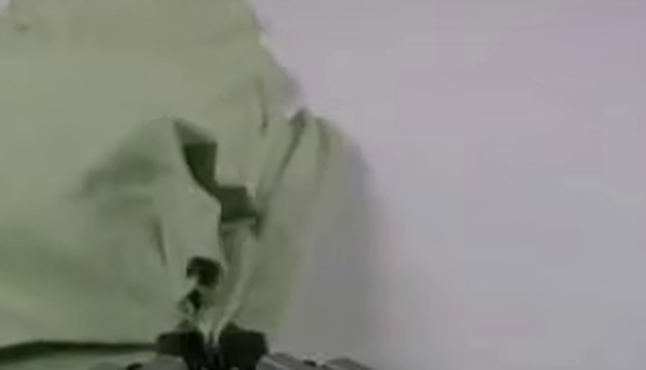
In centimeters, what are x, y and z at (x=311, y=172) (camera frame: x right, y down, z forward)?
(-0.7, -0.7, 36.9)

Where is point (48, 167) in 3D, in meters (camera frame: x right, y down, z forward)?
(-0.142, -0.009, 0.356)

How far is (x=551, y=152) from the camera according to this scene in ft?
1.348

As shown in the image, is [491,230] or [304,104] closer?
[491,230]

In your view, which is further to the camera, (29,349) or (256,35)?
(256,35)

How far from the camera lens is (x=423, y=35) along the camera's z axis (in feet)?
1.677

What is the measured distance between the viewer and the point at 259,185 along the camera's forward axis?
0.359 meters

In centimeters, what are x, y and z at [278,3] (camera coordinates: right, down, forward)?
(-3.5, -13.6, 53.8)

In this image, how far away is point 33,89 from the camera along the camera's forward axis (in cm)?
41.0

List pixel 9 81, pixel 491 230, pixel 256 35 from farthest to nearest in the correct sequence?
pixel 256 35 > pixel 9 81 > pixel 491 230

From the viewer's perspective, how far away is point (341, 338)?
0.294 meters

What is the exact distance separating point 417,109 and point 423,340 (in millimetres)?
175

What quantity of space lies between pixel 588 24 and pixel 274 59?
22.9cm

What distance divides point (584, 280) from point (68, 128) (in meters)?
0.267

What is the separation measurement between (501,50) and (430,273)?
0.739 feet

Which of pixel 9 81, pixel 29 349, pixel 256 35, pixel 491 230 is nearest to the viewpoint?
pixel 29 349

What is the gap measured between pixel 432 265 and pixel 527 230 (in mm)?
55

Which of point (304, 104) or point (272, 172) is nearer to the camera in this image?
point (272, 172)

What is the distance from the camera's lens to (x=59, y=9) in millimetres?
500

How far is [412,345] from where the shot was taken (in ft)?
0.968

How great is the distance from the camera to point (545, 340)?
0.304 meters

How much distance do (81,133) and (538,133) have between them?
0.253 m

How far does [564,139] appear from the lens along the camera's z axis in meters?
0.422
